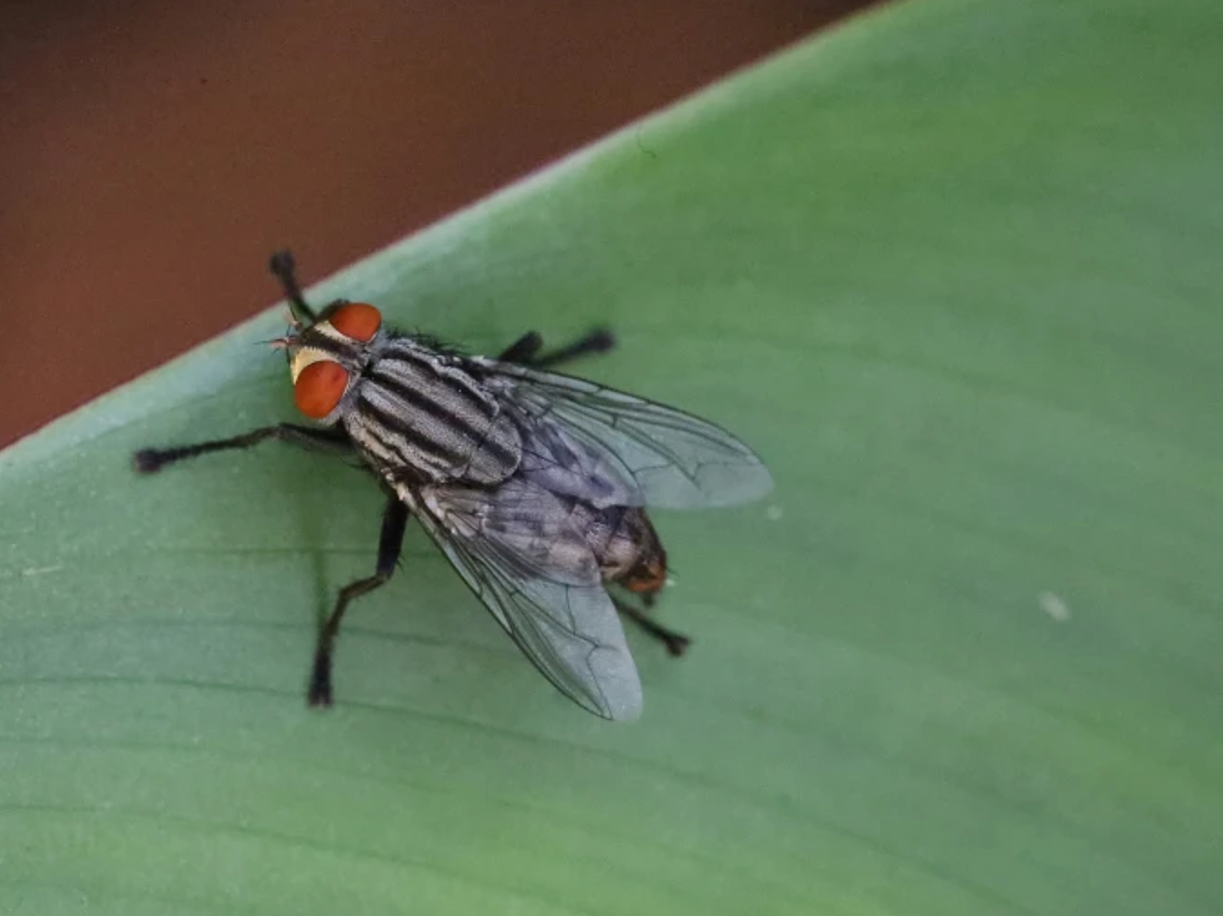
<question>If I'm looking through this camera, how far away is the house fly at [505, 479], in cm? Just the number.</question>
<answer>3.9</answer>
